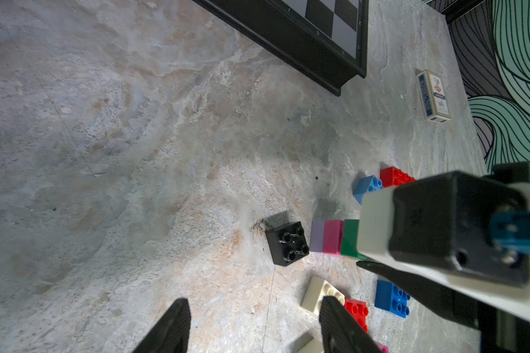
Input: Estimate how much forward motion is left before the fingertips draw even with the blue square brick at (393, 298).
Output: It's 10 centimeters.
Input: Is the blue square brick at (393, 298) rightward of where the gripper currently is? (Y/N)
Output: Y
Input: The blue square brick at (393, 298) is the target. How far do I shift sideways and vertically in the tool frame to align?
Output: Go 17 centimeters right and 13 centimeters down.
